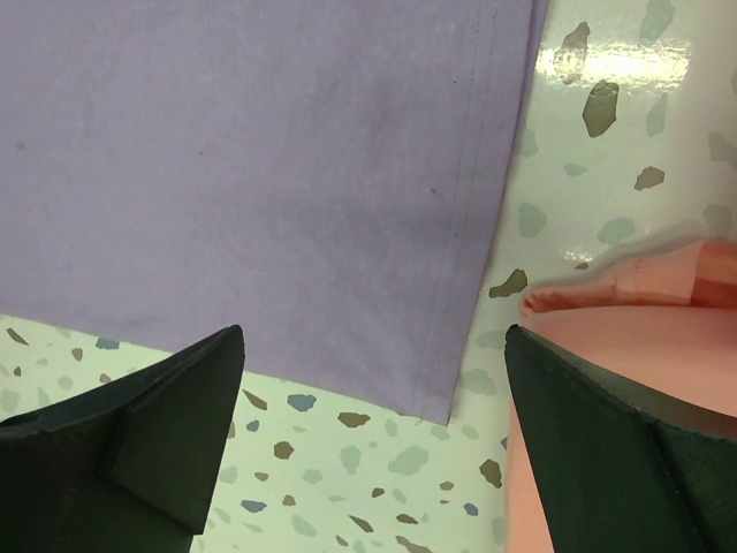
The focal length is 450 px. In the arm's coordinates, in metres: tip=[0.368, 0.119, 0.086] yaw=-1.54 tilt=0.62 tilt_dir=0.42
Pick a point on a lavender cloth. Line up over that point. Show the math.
Lavender cloth: at (280, 167)
Spot straight below the gripper: (415, 274)
Error right in the picture ~ -0.065 m
Error up in the picture ~ 0.050 m
Picture right, in the arm's axes = (cos(yaw), sin(yaw)) = (cos(-1.54), sin(-1.54)) = (0.031, -1.000)
Picture up, in the arm's axes = (-sin(yaw), cos(yaw)) = (1.000, 0.031)
Move = error right * picture right + error up * picture up = -0.065 * (0.031, -1.000) + 0.050 * (1.000, 0.031) = (0.048, 0.067) m
New position = tip + move = (0.368, 0.119) + (0.048, 0.067) = (0.416, 0.186) m
Distance to move = sqrt(0.048**2 + 0.067**2) = 0.082 m
Lined up before moving (within 0.02 m)? 0.082 >= 0.02, so no
